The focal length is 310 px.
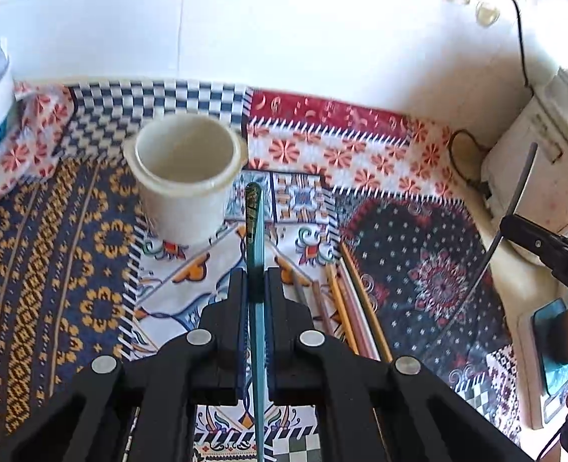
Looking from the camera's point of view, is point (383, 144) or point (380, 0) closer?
point (380, 0)

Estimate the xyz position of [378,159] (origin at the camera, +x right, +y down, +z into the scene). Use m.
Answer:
(0.137, -0.100, 0.423)

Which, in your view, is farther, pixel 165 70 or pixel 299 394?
pixel 165 70

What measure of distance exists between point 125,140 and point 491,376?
0.541 m

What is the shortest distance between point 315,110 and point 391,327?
29.0 centimetres

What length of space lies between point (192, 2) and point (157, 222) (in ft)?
0.792

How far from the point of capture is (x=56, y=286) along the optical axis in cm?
22.5

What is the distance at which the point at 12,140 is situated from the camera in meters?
0.252

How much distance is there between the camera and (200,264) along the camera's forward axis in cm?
27.9

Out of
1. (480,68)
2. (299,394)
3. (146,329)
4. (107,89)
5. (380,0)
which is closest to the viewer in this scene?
(299,394)

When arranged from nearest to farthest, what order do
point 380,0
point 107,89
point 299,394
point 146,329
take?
point 299,394, point 146,329, point 380,0, point 107,89

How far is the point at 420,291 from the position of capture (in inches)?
12.96

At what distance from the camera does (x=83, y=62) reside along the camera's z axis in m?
0.287

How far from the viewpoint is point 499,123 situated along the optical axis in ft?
1.482

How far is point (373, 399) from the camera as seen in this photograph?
68mm

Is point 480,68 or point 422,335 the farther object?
point 480,68

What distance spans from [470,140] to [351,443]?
553 millimetres

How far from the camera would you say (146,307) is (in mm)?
244

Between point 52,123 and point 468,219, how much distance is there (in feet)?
2.024

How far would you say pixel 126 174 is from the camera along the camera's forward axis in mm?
303

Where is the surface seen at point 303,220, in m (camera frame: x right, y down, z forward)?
(0.021, -0.011, 0.335)

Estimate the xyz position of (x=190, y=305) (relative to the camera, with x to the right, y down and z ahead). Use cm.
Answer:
(-8.1, 6.7, 25.8)

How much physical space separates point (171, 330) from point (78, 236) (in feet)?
0.432
